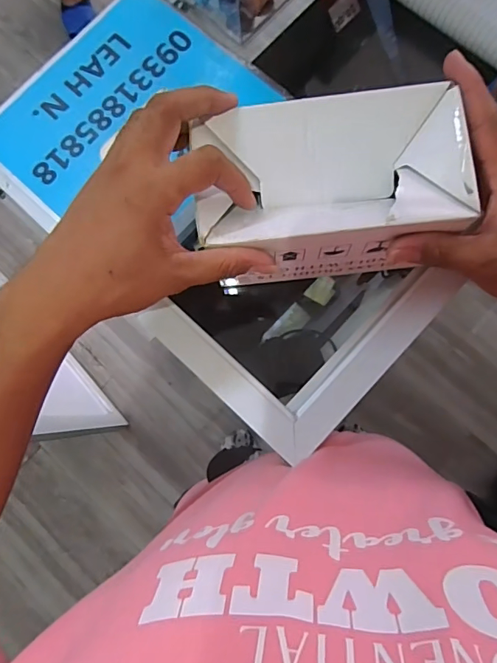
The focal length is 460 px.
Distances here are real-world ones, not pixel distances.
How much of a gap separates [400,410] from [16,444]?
1346 millimetres

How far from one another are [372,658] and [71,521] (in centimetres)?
140.5

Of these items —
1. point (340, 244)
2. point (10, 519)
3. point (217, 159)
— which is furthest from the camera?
point (10, 519)

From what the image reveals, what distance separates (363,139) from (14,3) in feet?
6.204

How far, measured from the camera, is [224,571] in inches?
8.15

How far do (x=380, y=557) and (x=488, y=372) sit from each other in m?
1.322

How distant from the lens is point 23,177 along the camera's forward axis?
15.84 inches

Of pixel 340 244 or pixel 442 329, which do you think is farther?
pixel 442 329

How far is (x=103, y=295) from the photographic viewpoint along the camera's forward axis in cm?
27.0

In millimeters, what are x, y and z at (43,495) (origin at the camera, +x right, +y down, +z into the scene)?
(-617, 493, 1376)

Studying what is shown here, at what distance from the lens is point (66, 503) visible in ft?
4.530

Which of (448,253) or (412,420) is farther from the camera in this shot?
(412,420)

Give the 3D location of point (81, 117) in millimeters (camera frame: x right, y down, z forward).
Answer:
(-150, -192, 411)

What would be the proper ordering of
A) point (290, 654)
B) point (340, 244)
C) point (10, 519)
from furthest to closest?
point (10, 519)
point (340, 244)
point (290, 654)

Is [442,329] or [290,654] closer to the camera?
[290,654]

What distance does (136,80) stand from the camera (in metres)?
0.413

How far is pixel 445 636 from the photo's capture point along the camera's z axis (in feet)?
0.558

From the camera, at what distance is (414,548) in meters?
0.221

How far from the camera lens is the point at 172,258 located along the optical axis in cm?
27.5

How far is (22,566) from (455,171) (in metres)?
1.519

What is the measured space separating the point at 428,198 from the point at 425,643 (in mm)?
236

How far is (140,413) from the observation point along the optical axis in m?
1.419

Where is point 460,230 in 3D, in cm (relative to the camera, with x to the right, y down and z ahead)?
(13.1, -6.2, 28.4)
